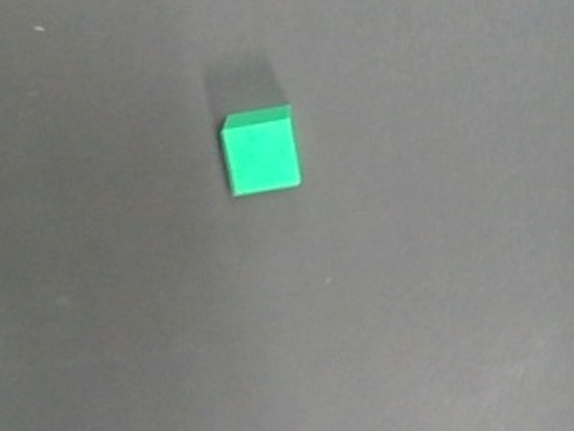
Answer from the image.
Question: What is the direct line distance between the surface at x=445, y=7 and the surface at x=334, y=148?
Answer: The Euclidean distance from the surface at x=445, y=7 to the surface at x=334, y=148 measures 9.1 centimetres.

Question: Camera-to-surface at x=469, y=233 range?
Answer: The camera sees the surface at x=469, y=233 at a depth of 45.0 centimetres.

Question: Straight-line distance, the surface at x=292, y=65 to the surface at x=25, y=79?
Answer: The real-world distance between the surface at x=292, y=65 and the surface at x=25, y=79 is approximately 14.3 centimetres.

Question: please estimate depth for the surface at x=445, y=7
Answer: Measured from the camera, the surface at x=445, y=7 is 40.9 centimetres away.

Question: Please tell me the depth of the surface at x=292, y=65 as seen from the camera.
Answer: Relative to the camera, the surface at x=292, y=65 sits at a depth of 41.9 centimetres.

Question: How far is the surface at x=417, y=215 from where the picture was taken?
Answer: The depth of the surface at x=417, y=215 is 44.6 centimetres.

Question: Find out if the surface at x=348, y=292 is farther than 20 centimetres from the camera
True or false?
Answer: true

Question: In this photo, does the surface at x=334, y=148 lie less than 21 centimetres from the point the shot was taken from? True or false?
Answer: false

